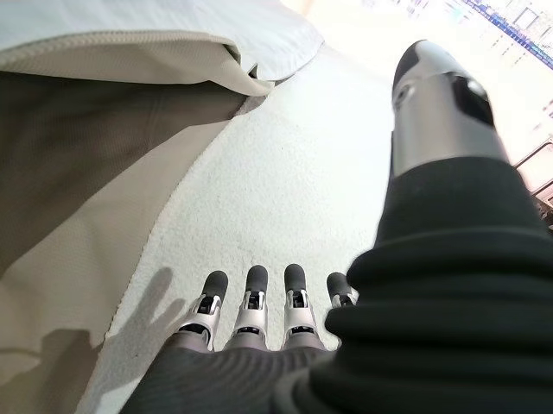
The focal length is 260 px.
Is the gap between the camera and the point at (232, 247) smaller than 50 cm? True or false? true
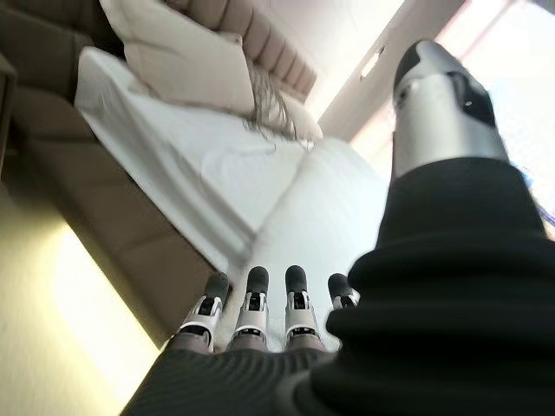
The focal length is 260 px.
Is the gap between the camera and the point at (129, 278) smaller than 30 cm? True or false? false
